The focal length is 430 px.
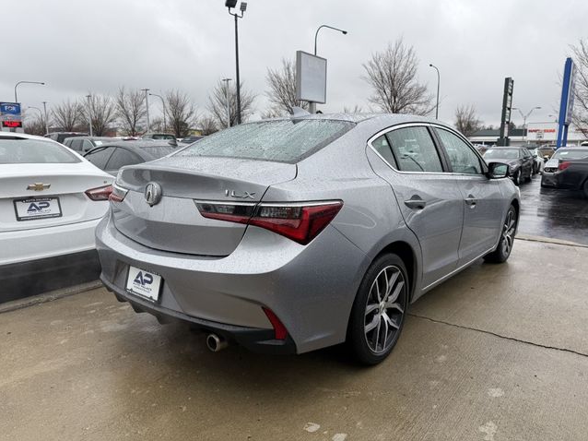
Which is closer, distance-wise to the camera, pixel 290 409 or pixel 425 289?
pixel 290 409

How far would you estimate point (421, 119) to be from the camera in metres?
3.50

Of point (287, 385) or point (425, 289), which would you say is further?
point (425, 289)

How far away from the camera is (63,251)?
3760 mm

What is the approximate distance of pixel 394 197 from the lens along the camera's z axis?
271cm

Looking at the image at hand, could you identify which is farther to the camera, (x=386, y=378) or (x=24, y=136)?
(x=24, y=136)

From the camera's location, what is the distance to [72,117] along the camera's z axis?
54.9 metres

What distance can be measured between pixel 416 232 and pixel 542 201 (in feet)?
33.9

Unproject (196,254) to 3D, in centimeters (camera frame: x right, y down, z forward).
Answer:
(-50, 17, 226)

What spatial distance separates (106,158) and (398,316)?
527 centimetres

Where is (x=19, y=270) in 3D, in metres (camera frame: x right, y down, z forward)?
(-2.24, 0.41, 3.56)

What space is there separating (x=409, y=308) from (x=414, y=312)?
3.6 inches

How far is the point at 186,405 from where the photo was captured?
2.42 meters

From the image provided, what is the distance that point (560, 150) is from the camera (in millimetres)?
14242

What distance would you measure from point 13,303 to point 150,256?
215 cm

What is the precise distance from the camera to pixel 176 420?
230 cm

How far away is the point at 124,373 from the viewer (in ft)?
9.01

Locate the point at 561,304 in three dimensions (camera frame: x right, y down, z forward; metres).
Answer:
(2.34, 0.74, 3.79)

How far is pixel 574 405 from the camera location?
240 centimetres

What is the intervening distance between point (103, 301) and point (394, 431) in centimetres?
282

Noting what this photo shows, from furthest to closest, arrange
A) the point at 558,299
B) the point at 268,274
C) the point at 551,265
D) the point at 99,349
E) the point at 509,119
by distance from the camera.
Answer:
the point at 509,119
the point at 551,265
the point at 558,299
the point at 99,349
the point at 268,274

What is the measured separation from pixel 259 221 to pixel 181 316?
0.70m

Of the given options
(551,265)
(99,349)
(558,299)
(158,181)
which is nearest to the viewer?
(158,181)
